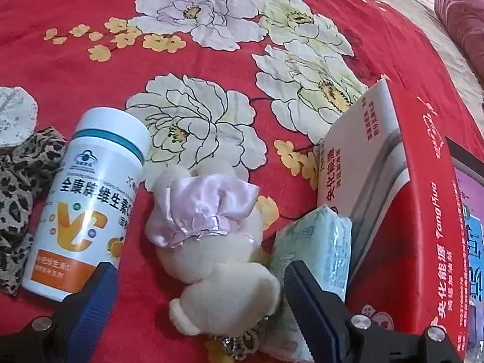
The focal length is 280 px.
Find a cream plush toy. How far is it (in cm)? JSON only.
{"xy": [205, 225], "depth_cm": 14.0}
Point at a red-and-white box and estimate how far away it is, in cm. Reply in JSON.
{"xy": [385, 169], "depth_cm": 12.4}
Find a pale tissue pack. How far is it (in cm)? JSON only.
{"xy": [319, 239], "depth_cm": 12.5}
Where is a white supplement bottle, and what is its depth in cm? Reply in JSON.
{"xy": [90, 202], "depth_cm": 12.8}
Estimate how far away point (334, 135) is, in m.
0.19
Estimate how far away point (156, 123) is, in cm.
19.7
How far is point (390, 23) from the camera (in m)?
0.39
